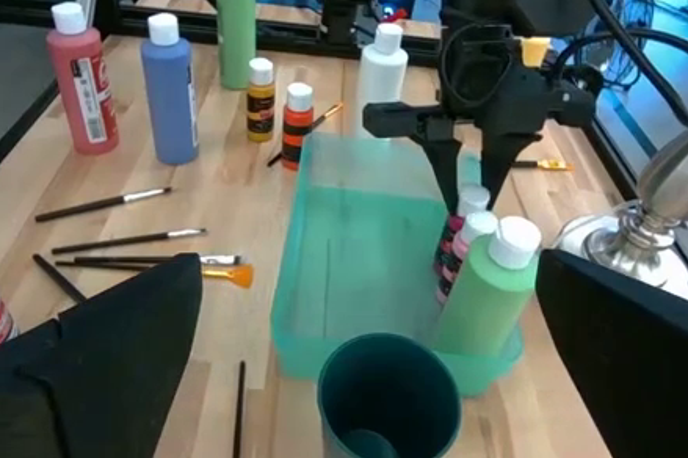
Figure out if the end effector must move up or down in its own image frame to point at the purple bottle at [165, 47].
Camera frame says up.
Check the distance from my fingertips to the translucent green tray at [356, 279].
The gap is 0.379m.
Is the purple bottle at [165, 47] to the gripper's left or to its right?
Left for the purple bottle at [165, 47].
